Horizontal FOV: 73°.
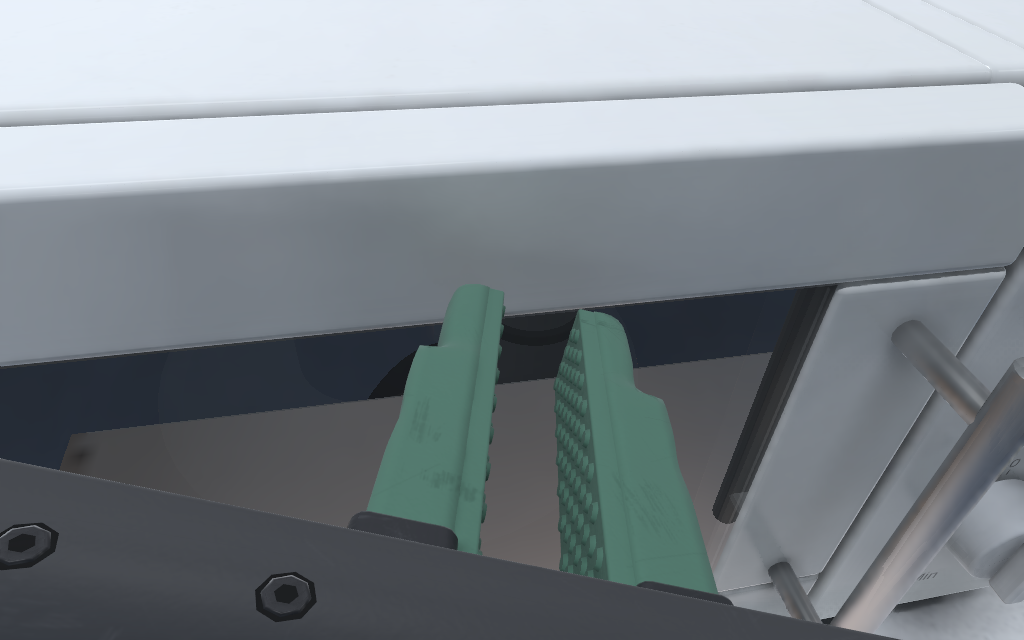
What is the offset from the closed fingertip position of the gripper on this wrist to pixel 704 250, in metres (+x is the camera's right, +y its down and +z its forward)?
(0.042, -0.021, 0.015)

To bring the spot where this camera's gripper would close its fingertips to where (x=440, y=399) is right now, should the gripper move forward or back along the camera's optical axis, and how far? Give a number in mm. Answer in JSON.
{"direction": "back", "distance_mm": 46}

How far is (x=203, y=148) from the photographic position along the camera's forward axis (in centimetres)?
14.0

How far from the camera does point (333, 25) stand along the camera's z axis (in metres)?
0.19

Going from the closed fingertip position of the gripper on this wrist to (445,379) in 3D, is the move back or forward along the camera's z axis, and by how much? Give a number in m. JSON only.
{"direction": "back", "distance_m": 0.041}

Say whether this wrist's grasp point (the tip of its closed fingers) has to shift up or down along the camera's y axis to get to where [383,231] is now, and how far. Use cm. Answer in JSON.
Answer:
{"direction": "up", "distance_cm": 2.3}

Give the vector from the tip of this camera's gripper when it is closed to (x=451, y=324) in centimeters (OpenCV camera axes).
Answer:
(-1.5, -0.3, -2.3)

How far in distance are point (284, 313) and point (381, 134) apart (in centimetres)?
4.5

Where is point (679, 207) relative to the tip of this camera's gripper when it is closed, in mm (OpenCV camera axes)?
(34, -29, 5)

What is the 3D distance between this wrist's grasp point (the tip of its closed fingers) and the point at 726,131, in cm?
6.4

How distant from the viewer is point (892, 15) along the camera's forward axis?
0.736 ft

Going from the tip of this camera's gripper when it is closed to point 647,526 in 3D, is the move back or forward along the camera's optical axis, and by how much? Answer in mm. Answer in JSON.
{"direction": "back", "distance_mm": 61}

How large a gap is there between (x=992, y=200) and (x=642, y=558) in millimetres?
151

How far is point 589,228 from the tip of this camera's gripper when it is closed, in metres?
0.03

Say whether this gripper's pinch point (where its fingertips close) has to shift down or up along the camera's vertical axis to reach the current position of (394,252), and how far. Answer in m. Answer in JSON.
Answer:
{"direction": "up", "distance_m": 0.018}

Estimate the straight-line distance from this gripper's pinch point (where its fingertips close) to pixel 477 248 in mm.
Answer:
23

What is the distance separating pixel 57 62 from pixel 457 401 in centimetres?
13.6

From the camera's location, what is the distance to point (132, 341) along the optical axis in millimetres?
151

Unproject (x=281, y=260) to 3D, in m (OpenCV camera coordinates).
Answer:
(-0.048, -0.012, 0.146)

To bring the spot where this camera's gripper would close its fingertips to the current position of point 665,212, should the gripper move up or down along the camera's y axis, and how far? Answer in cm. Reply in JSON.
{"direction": "up", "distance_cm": 2.8}
